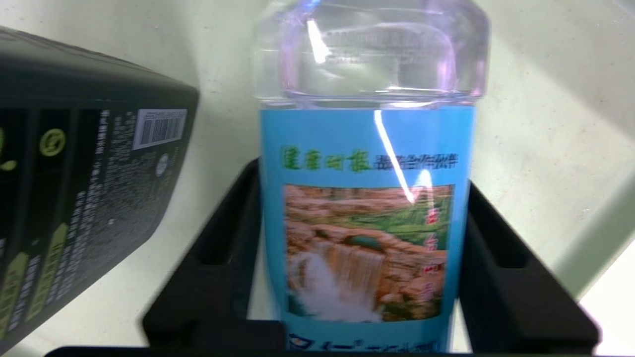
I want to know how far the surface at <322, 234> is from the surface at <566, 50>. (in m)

0.123 m

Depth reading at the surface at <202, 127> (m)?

0.128 m

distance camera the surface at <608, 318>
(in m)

0.152 m

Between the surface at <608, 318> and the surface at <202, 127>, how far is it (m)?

0.205 m

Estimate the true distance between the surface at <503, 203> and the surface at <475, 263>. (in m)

0.065 m

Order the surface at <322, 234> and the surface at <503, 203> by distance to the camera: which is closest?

The surface at <322, 234>

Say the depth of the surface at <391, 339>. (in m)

0.082 m

